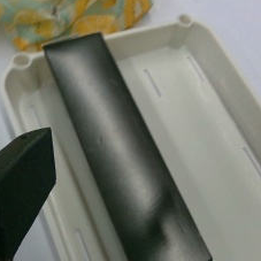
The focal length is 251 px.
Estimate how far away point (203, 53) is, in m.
0.269
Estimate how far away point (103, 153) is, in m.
0.163
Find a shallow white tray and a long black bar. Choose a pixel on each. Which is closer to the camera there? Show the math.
Shallow white tray: at (216, 94), depth: about 26.5 cm
Long black bar: at (124, 146), depth: about 16.7 cm
Compare the depths: 16.7 < 26.5
Closer: long black bar
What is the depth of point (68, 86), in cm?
17.8
